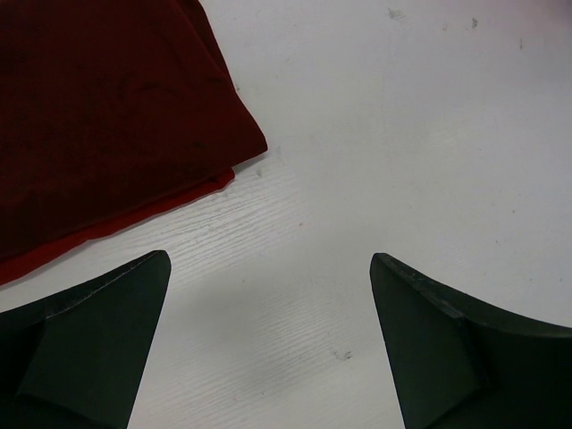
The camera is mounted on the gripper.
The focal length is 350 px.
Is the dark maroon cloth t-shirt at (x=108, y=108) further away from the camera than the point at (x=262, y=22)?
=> no
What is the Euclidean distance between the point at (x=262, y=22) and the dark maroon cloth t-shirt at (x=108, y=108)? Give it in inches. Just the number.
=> 6.9
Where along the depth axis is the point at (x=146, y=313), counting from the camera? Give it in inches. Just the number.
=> 5.0
